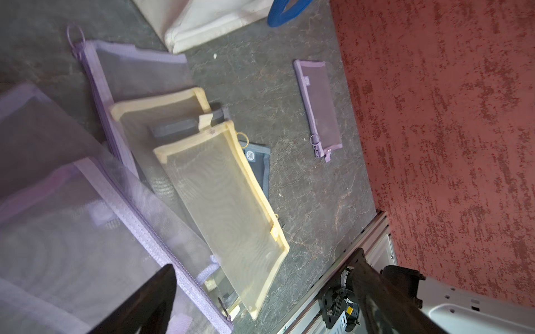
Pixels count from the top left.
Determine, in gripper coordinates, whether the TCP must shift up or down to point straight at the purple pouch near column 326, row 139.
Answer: down
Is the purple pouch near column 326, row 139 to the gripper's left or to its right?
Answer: right
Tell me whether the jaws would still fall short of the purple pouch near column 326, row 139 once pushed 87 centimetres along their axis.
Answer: nope
